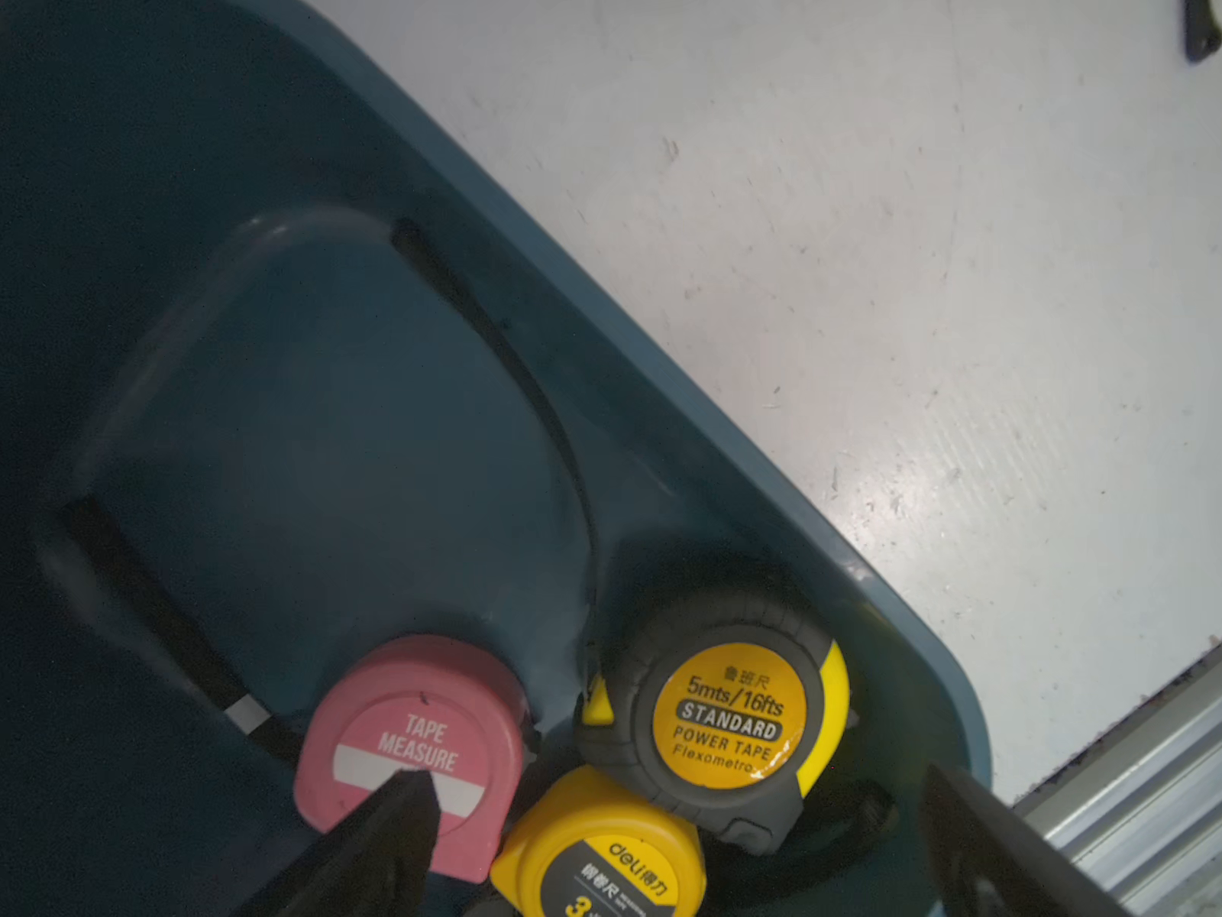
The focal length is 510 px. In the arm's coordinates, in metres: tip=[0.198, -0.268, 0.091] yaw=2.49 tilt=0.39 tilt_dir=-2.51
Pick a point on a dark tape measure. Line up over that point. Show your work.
Dark tape measure: at (713, 714)
Spot straight below the gripper: (625, 683)
Error right in the image ≈ 0.022 m
Error up in the image ≈ -0.008 m
Image right, in the arm's axes = (cos(yaw), sin(yaw)) = (cos(2.49), sin(2.49)) = (-0.795, 0.606)
Image up, in the arm's axes = (-sin(yaw), cos(yaw)) = (-0.606, -0.795)
Move = error right · image right + error up · image up = 0.022 · (-0.795, 0.606) + (-0.008) · (-0.606, -0.795) = (-0.013, 0.020) m
Goal = tip + move = (0.198, -0.268) + (-0.013, 0.020) = (0.185, -0.248) m
Length of the move = √((-0.013)² + 0.020²) = 0.024 m
Lined up before moving (within 0.02 m)? 0.024 ≥ 0.02, so no
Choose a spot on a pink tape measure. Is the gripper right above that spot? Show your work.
Pink tape measure: at (428, 708)
Spot straight below the gripper: (625, 683)
Error right in the image ≈ -0.052 m
Error up in the image ≈ -0.011 m
Image right, in the arm's axes = (cos(yaw), sin(yaw)) = (cos(2.49), sin(2.49)) = (-0.795, 0.606)
Image up, in the arm's axes = (-sin(yaw), cos(yaw)) = (-0.606, -0.795)
Move = error right · image right + error up · image up = -0.052 · (-0.795, 0.606) + (-0.011) · (-0.606, -0.795) = (0.048, -0.023) m
Goal = tip + move = (0.198, -0.268) + (0.048, -0.023) = (0.246, -0.291) m
Length of the move = √(0.048² + (-0.023)²) = 0.053 m
Lined up (within 0.02 m)? 0.053 ≥ 0.02, so no
